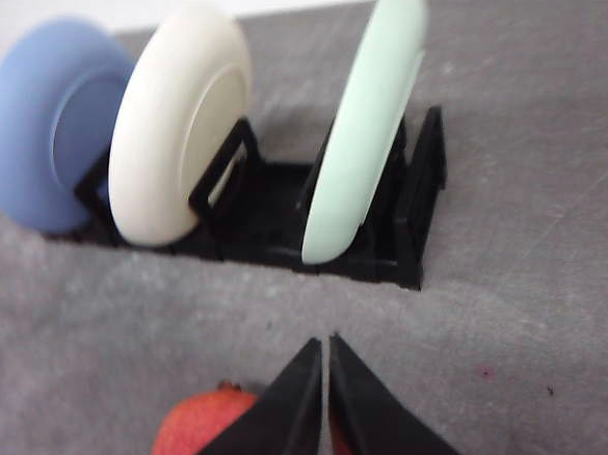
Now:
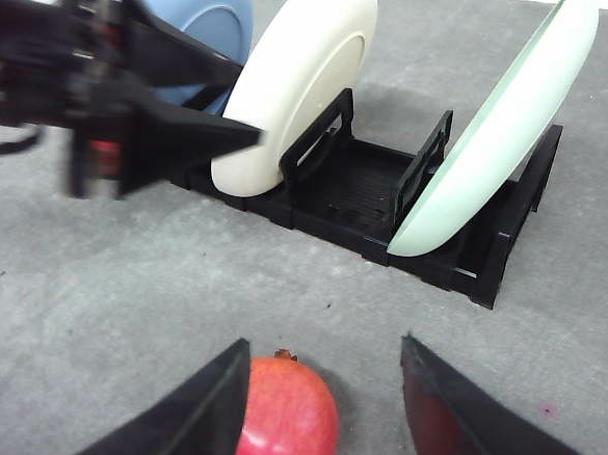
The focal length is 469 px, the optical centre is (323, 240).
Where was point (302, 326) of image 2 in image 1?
[247, 353]
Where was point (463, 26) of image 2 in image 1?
[351, 31]
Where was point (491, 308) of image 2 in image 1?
[418, 289]
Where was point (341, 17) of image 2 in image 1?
[204, 54]
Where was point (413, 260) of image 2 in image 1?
[335, 263]
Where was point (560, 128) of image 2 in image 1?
[439, 108]
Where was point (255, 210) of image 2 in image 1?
[184, 253]
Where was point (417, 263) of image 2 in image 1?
[341, 265]
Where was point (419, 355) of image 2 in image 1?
on the gripper
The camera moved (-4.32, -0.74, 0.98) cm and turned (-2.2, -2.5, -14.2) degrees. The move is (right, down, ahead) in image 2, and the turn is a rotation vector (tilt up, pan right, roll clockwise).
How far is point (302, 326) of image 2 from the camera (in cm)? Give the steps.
Same point in image 1: (247, 353)
Lens distortion: small
Corrected for the turn = (247, 353) rotated by (2.2, 2.5, 14.2) degrees = (245, 314)
Parallax in x = 245 - 302 = -57 px
Pixels from centre = 245 - 323 = -78 px
Depth = (focal length * move right - pixels from centre * move ahead) / parallax = (469 * (-4.32) - (-78) * 0.98) / (-57) = (-2026.08 - (-76.44)) / (-57) = -1949.64 / (-57) = 34.2 cm
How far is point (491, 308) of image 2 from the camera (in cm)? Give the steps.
Same point in image 1: (418, 289)
Lens distortion: small
Corrected for the turn = (418, 289) rotated by (2.2, 2.5, 14.2) degrees = (426, 296)
Parallax in x = 426 - 491 = -65 px
Pixels from centre = 426 - 323 = 103 px
Depth = (focal length * move right - pixels from centre * move ahead) / parallax = (469 * (-4.32) - 103 * 0.98) / (-65) = (-2026.08 - 100.94) / (-65) = -2127.02 / (-65) = 32.7 cm
